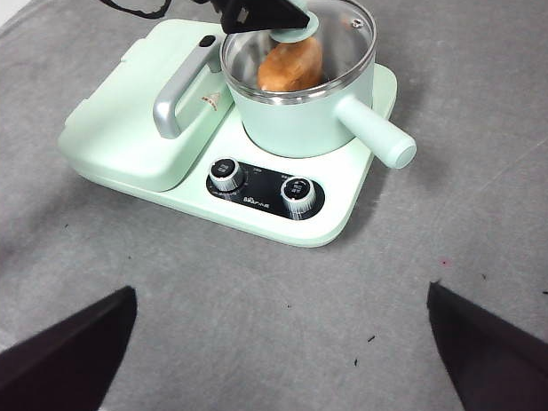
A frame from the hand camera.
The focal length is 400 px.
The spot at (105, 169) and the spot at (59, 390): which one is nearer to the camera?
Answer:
spot at (59, 390)
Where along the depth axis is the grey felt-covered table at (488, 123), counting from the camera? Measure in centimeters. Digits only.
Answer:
48.1
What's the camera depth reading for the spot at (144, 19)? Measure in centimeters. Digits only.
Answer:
74.7
